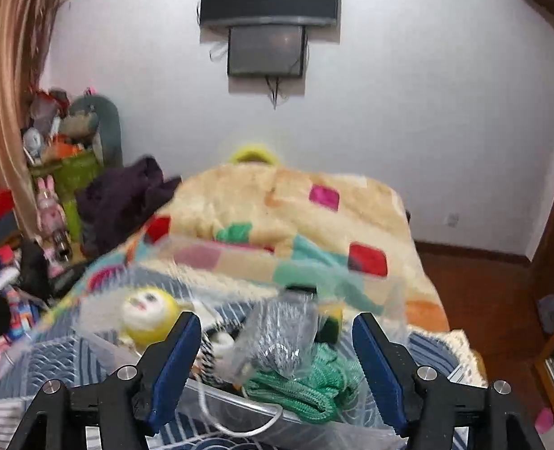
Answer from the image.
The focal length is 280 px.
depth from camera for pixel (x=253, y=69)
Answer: Somewhere near 126.5cm.
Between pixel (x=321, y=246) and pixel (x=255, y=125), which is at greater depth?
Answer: Pixel (x=255, y=125) sits farther back.
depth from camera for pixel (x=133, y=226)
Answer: 71.1cm from the camera.
